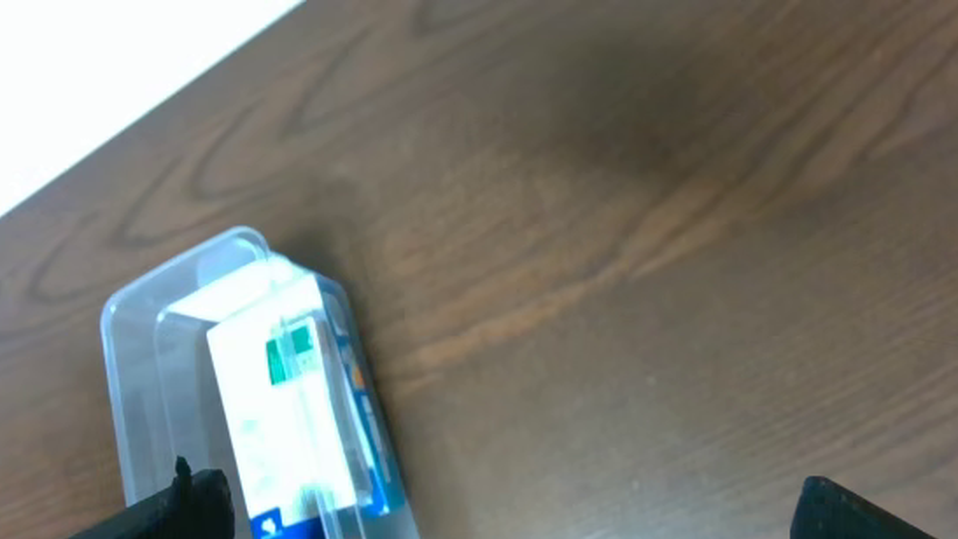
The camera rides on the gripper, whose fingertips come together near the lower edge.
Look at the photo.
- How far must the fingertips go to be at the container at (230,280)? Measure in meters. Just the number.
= 0.339
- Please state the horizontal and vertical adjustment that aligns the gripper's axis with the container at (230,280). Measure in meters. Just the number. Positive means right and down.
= [-0.187, 0.065]
